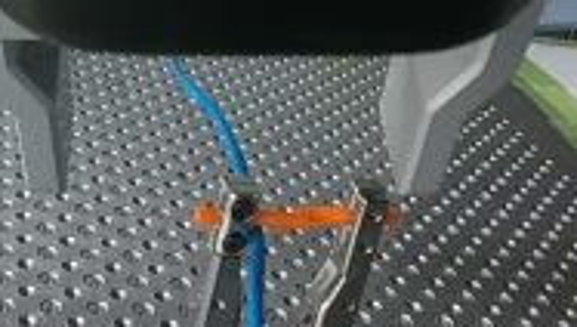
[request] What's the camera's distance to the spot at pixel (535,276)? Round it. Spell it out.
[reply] fifty centimetres
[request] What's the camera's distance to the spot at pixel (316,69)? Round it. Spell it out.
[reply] seventy centimetres
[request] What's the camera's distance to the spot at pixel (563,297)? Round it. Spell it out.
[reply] forty-nine centimetres
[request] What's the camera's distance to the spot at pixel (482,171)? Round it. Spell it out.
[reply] sixty centimetres
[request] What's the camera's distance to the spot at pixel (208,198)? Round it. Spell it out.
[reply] fifty centimetres
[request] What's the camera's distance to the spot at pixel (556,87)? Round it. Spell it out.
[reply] seventy-eight centimetres
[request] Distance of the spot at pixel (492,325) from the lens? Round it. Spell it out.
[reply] forty-five centimetres
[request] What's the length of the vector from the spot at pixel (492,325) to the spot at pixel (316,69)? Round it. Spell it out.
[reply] thirty centimetres
